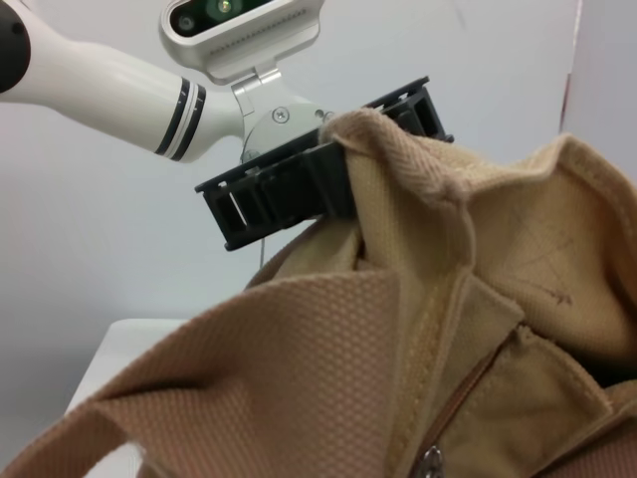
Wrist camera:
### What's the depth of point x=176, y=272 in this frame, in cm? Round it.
Its depth is about 77 centimetres.

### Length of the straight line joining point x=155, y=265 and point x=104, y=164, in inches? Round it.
Close to 5 inches.

